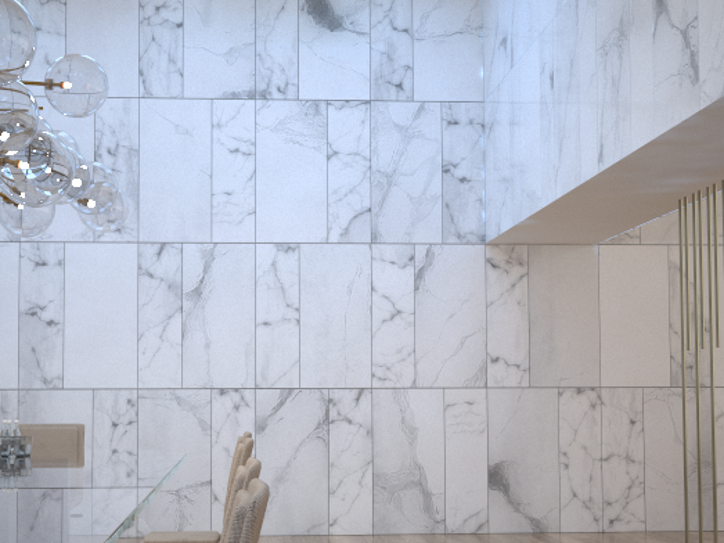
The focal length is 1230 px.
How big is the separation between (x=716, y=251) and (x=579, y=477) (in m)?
3.70

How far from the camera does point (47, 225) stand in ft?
19.8

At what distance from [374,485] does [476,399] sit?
115 cm

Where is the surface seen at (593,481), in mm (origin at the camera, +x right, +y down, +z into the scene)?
(2002, 1819, 10638)

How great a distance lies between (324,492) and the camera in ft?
34.1

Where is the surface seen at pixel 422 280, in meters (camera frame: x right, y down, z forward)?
(0.53, 0.08, 10.67)

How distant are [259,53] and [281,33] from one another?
0.26 meters

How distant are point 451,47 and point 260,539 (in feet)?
15.0

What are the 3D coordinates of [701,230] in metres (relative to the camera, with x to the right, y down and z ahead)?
(2.10, -0.25, 7.71)

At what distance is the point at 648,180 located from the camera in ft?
25.1

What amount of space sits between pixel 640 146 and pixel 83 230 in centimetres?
540

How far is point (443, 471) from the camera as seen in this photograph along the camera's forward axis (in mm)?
10517

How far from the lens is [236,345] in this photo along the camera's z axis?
10448mm

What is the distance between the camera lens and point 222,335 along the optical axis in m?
10.4

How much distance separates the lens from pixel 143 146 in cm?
1055

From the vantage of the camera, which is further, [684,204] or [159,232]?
[159,232]

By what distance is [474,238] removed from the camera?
1075 centimetres

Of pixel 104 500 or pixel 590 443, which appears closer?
pixel 104 500

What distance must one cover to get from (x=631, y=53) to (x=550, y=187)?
185cm

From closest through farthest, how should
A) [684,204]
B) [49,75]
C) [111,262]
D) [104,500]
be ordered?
1. [104,500]
2. [49,75]
3. [684,204]
4. [111,262]

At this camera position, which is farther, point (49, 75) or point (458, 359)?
point (458, 359)

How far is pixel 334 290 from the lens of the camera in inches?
417

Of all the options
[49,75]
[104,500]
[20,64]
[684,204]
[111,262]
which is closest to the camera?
[20,64]
